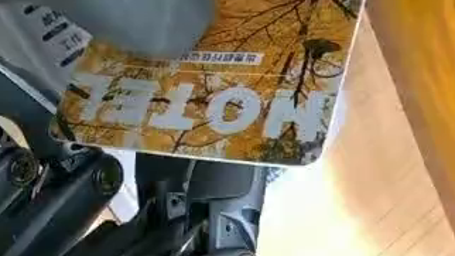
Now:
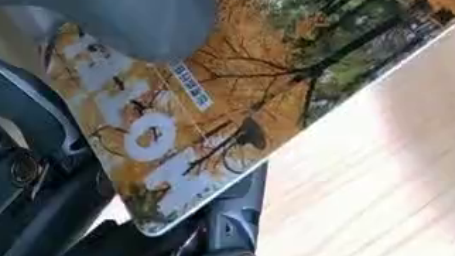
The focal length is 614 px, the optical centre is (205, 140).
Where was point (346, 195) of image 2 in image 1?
[311, 255]
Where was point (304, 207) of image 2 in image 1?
out of view
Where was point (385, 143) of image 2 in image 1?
[338, 210]
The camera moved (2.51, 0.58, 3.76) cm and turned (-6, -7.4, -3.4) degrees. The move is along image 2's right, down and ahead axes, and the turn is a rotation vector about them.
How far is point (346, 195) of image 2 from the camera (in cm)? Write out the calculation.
Match in image 1: (311, 255)
Lens distortion: small
With the camera's turn undone = (311, 255) rotated by (6, 7.4, 3.4) degrees = (387, 200)
Disparity in x = 387 - 346 = 41 px
Pixels from centre = 387 - 205 = 182 px
Depth = (focal length * move right - pixels from centre * move ahead) / disparity = (614 * 2.51 - 182 * 3.76) / 41 = (1541.14 - 684.32) / 41 = 856.82 / 41 = 20.9 cm
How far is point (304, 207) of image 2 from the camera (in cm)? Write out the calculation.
Match in image 1: out of view, so can't triangulate
Depth ≈ 20.6 cm
